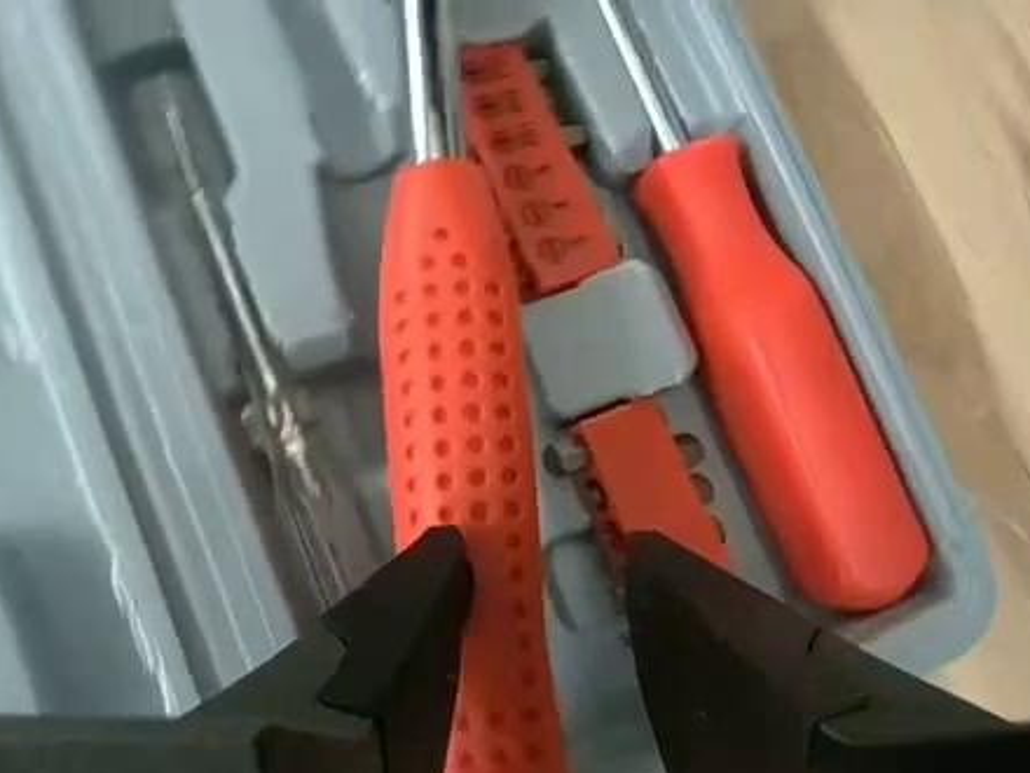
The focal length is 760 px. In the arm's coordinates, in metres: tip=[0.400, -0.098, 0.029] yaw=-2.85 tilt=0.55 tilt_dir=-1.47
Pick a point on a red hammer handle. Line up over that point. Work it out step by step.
Red hammer handle: at (467, 446)
Going straight down, the gripper lands at: (542, 561)
Error right in the picture ≈ -0.011 m
Error up in the picture ≈ 0.016 m
Picture right, in the arm's axes = (cos(yaw), sin(yaw)) = (cos(-2.85), sin(-2.85)) = (-0.958, -0.287)
Picture up, in the arm's axes = (-sin(yaw), cos(yaw)) = (0.287, -0.958)
Move = error right * picture right + error up * picture up = -0.011 * (-0.958, -0.287) + 0.016 * (0.287, -0.958) = (0.015, -0.012) m
Target = tip + move = (0.400, -0.098) + (0.015, -0.012) = (0.415, -0.110) m
Length of the move = sqrt(0.015^2 + (-0.012)^2) = 0.019 m
Lined up already (within 0.02 m)? 0.019 < 0.02, so yes
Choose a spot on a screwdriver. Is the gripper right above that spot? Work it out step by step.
Screwdriver: at (783, 401)
Going straight down, the gripper lands at: (542, 561)
Error right in the picture ≈ 0.044 m
Error up in the picture ≈ 0.026 m
Picture right, in the arm's axes = (cos(yaw), sin(yaw)) = (cos(-2.85), sin(-2.85)) = (-0.958, -0.287)
Picture up, in the arm's axes = (-sin(yaw), cos(yaw)) = (0.287, -0.958)
Move = error right * picture right + error up * picture up = 0.044 * (-0.958, -0.287) + 0.026 * (0.287, -0.958) = (-0.035, -0.038) m
Target = tip + move = (0.400, -0.098) + (-0.035, -0.038) = (0.365, -0.136) m
Length of the move = sqrt((-0.035)^2 + (-0.038)^2) = 0.052 m
Lined up (within 0.02 m)? 0.052 >= 0.02, so no
